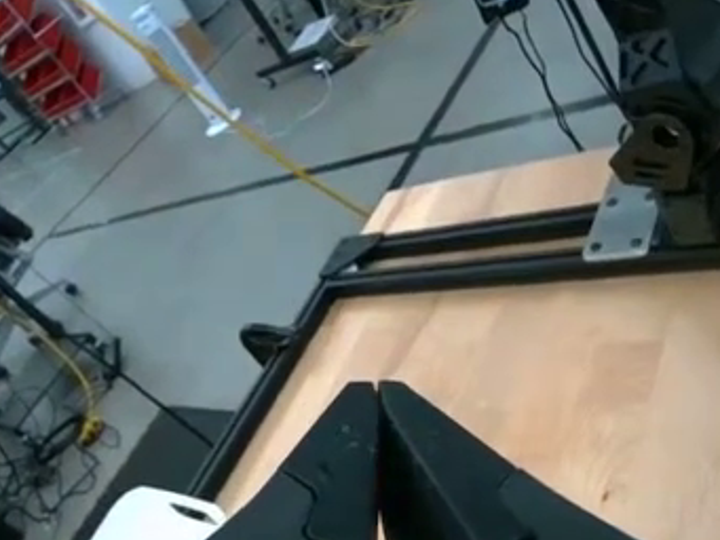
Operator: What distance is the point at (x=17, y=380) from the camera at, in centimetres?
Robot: 315.4
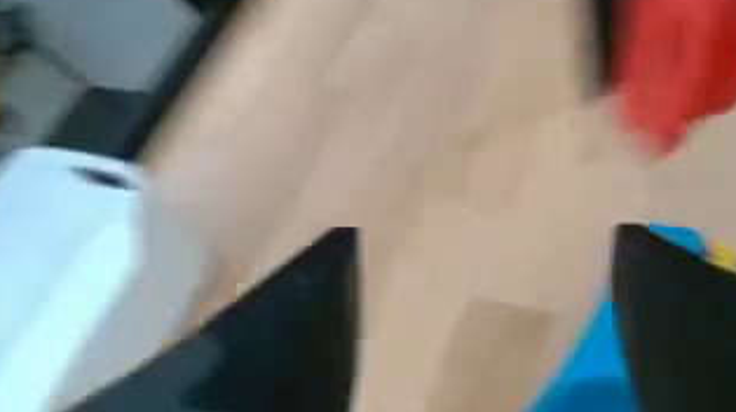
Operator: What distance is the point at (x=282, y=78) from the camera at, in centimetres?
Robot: 56.5
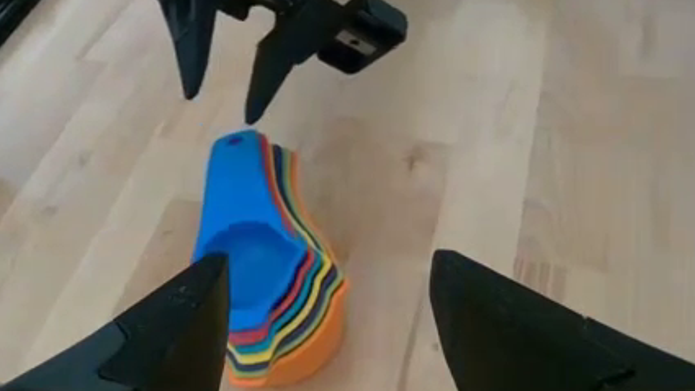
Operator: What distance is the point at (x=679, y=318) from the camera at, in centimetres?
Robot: 29.0
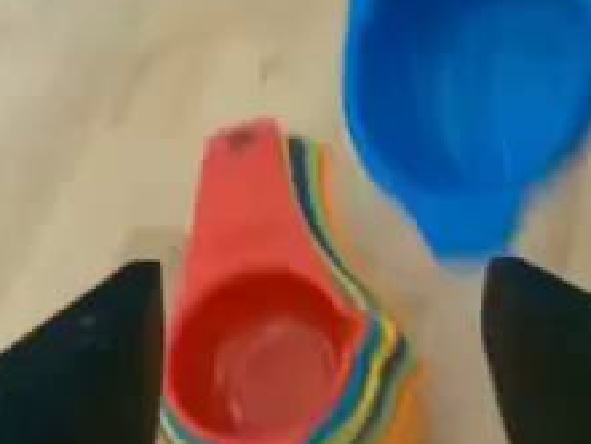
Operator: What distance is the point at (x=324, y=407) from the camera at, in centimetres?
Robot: 25.2
